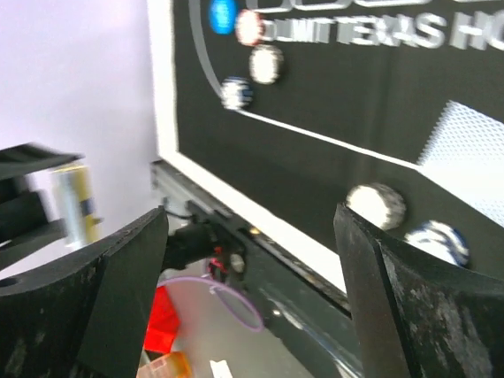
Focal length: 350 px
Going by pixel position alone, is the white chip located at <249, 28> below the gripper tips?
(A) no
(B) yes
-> (A)
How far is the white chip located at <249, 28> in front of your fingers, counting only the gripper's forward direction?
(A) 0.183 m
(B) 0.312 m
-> (B)
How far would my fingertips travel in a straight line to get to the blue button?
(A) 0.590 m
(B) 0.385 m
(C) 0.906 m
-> (B)
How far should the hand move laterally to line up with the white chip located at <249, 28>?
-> 0.010 m to the left
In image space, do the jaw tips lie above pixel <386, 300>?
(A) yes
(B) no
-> (A)
